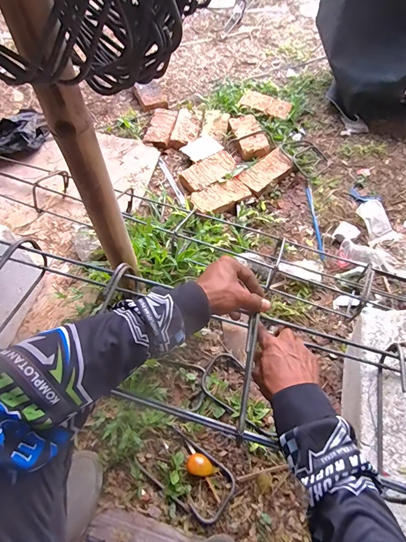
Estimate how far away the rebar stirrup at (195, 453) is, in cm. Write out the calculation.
Edge pixels: (168, 426), (236, 487)
Actual span ≈ 17.3 cm
Apparent span = √((236 - 168)² + (487 - 426)²) = 91 px
Focal length ≈ 320 px
Distance from the camera = focal length × actual span / apparent span = 320 × 17.3 / 91 = 60.8 cm
